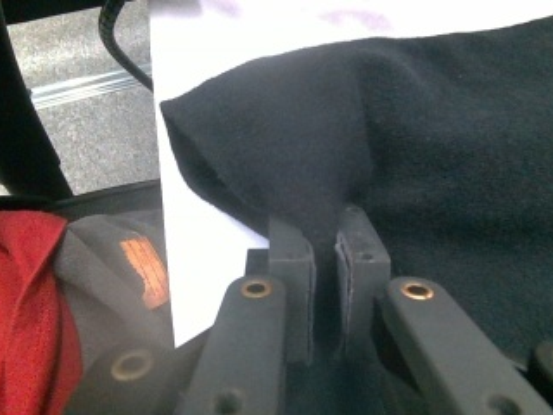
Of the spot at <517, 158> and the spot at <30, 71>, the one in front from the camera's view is the spot at <517, 158>.
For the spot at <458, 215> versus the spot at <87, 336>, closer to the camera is the spot at <458, 215>.
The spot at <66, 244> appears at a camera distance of 22.3 cm.
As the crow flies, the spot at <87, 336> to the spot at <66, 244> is 5.6 cm.
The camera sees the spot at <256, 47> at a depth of 18.6 cm.
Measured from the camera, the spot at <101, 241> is 24.8 cm away.
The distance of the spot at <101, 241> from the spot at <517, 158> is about 23.6 cm.
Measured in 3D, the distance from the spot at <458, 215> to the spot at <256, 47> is 12.5 cm.
